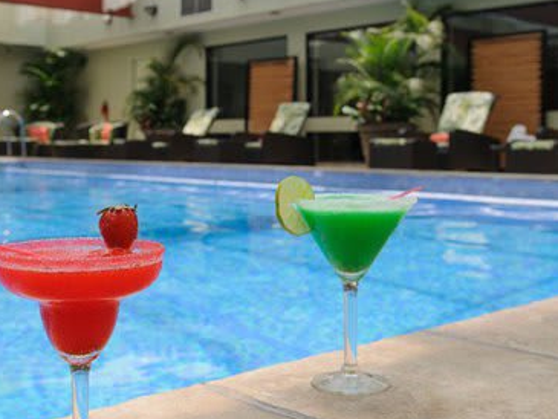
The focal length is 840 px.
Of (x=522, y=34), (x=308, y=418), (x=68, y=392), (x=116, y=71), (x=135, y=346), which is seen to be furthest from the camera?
(x=116, y=71)

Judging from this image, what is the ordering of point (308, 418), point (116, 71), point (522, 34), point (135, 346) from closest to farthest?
point (308, 418) → point (135, 346) → point (522, 34) → point (116, 71)

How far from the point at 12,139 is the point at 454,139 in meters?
10.9

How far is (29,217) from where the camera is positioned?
6.97m

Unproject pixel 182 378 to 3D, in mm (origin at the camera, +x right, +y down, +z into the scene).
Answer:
(-310, 542, 2705)

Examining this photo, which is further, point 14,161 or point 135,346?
point 14,161

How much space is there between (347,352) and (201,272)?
125 inches

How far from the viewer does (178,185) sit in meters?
11.0

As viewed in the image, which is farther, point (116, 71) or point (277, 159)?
point (116, 71)

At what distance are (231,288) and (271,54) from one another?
38.4 feet

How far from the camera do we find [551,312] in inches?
75.5

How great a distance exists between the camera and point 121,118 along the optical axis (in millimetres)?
18385

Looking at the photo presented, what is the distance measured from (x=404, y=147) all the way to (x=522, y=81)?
2.82 m

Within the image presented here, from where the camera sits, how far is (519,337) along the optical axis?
5.47 feet

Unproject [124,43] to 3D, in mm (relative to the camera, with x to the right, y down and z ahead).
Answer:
(-3298, -3539, 17879)

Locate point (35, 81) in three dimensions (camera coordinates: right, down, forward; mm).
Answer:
(-5777, -3033, 19838)

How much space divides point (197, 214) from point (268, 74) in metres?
8.37

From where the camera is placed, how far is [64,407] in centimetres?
243

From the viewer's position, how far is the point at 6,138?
61.2ft

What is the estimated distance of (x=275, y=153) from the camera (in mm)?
11946

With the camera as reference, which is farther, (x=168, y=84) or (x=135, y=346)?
(x=168, y=84)

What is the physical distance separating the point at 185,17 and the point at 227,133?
224 centimetres

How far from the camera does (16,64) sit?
20420 mm
